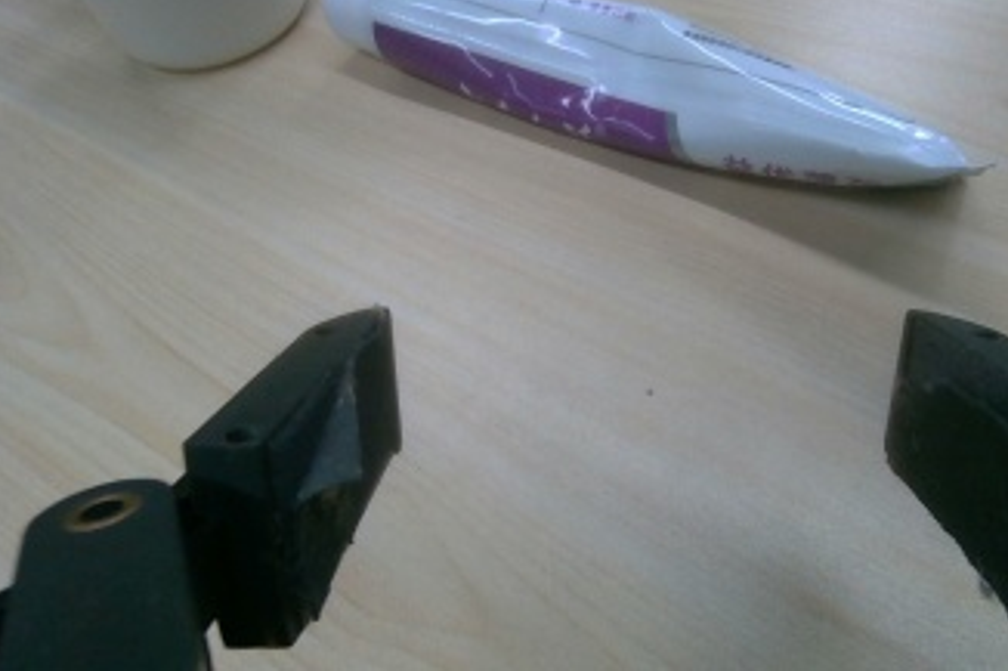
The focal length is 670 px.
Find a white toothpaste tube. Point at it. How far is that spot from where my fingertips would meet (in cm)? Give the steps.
Where the fingertips would meet: pixel (633, 338), depth ~ 11.2 cm
White toothpaste tube: pixel (592, 66), depth ~ 18.6 cm
Forward = object depth - fingertip depth = 18.6 - 11.2 = 7.4 cm
Right of the fingertips ~ -0.6 cm
Down from the fingertips ~ -7.1 cm
Total distance = sqrt(forward**2 + right**2 + down**2) = sqrt(7.4**2 + (-0.6)**2 + (-7.1)**2) = 10.3 cm
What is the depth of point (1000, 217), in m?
0.174
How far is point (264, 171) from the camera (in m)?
0.205
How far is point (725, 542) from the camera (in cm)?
13.5
